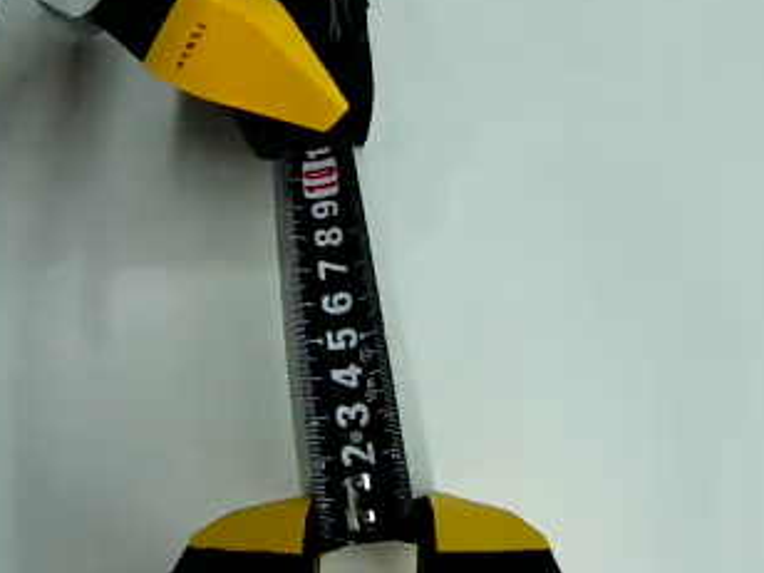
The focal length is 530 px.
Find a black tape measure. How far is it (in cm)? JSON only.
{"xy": [360, 497], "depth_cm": 10.5}
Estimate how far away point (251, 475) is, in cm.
12.9
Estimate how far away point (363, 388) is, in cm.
11.5
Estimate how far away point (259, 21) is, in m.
0.115
